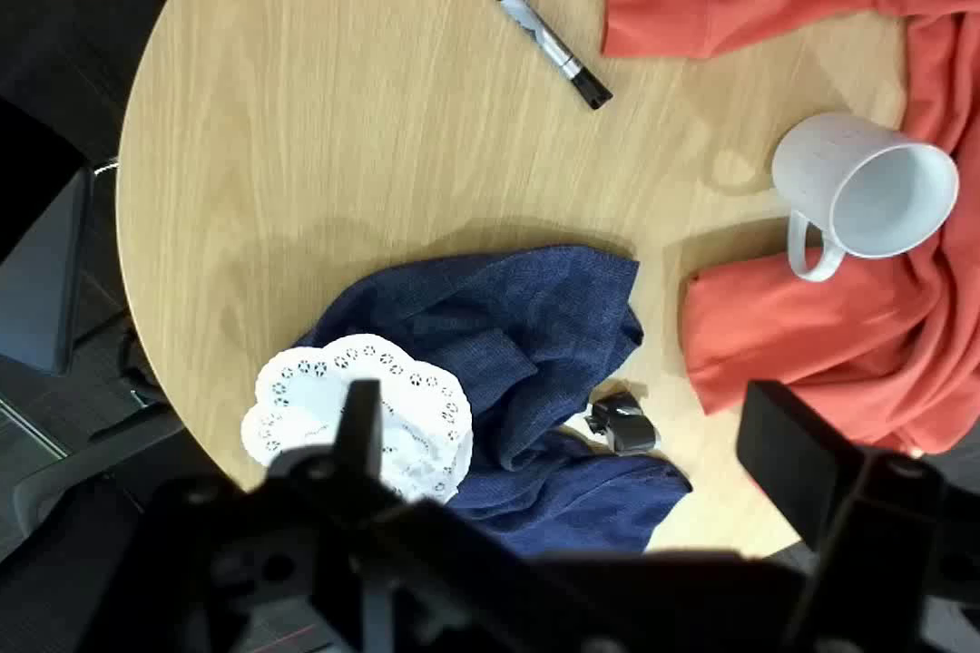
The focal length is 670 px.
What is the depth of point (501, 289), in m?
0.665
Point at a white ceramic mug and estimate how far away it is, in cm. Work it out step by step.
Position in the image: (861, 205)
Edge pixels: (853, 116), (881, 257)
Size in pixels = sqrt((881 - 853)^2 + (257 - 116)^2) = 144 px
True size: about 11.4 cm
Distance = focal length * true size / size in pixels = 670 * 11.4 / 144 = 53.0 cm
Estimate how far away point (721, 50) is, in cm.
54.1
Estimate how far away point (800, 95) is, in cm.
56.6
